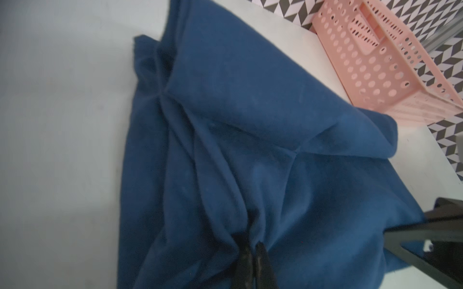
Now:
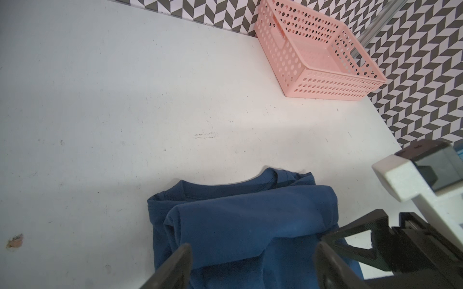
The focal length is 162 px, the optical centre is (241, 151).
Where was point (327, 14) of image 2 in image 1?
[397, 14]
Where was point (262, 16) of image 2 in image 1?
[332, 4]
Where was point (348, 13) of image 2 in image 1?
[417, 17]
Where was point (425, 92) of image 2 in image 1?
out of view
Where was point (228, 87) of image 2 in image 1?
hidden
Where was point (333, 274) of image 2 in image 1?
on the gripper
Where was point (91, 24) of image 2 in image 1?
out of view
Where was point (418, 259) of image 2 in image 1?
moved
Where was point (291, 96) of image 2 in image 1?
hidden
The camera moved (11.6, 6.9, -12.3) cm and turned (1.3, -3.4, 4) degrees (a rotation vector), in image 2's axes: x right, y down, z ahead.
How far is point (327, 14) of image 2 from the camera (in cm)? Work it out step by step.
Same point in image 1: (397, 14)
Lens distortion: small, but non-square pixels can throw off triangulation
Depth by eye ≈ 50.9 cm
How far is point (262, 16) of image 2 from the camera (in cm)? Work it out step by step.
Same point in image 1: (332, 4)
Lens distortion: small, but non-square pixels can throw off triangulation
Depth by eye ≈ 42.1 cm
